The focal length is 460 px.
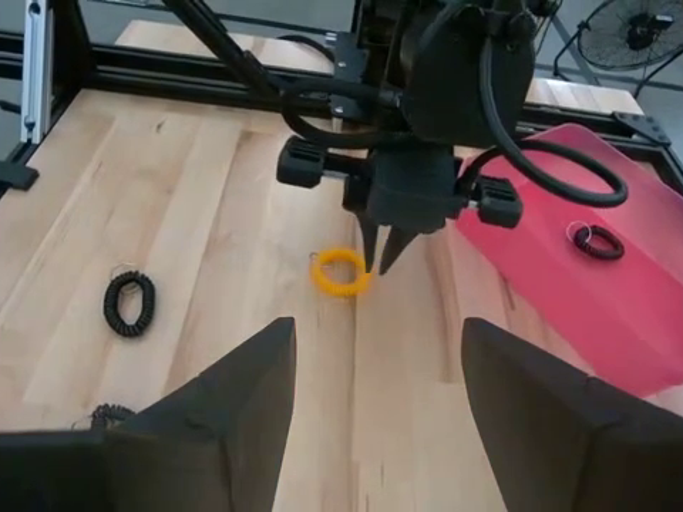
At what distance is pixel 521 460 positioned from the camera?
0.079m

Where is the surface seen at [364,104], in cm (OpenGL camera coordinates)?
(2.8, 18.2, -55.4)

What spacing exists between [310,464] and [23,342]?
23.1 centimetres

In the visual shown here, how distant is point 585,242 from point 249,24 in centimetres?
248.3

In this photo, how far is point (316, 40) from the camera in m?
0.671

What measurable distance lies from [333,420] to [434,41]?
0.832 feet

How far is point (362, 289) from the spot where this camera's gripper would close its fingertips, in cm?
30.0

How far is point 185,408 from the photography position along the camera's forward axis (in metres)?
0.063

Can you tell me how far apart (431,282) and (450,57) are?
24.2 cm

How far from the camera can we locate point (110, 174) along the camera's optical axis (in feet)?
1.514

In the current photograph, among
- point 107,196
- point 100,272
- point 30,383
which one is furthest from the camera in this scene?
point 107,196

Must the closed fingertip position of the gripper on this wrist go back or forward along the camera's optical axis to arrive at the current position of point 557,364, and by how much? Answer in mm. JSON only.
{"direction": "back", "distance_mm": 29}

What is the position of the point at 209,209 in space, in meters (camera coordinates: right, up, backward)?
(-0.128, 0.045, -0.447)

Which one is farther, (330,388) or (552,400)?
(330,388)

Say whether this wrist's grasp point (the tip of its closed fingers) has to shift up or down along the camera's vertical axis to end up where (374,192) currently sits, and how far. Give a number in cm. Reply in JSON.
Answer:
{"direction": "up", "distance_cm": 5.8}

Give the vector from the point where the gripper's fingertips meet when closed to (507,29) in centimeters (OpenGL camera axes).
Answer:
(6.6, 12.3, -10.1)

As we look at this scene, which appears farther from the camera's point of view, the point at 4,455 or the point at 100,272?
the point at 100,272

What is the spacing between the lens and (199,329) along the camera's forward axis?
14.33 inches

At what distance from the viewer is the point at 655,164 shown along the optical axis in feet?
1.943

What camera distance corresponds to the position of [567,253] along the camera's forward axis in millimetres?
475

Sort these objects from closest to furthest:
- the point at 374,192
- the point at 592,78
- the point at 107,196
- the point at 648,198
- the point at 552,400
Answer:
1. the point at 552,400
2. the point at 374,192
3. the point at 107,196
4. the point at 648,198
5. the point at 592,78

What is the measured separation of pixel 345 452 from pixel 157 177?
1.062 ft

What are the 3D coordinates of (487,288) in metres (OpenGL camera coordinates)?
(0.136, -0.030, -0.430)

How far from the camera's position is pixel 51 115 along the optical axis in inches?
19.81

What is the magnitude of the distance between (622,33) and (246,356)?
9.774 ft

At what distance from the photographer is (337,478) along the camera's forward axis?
12.15 inches
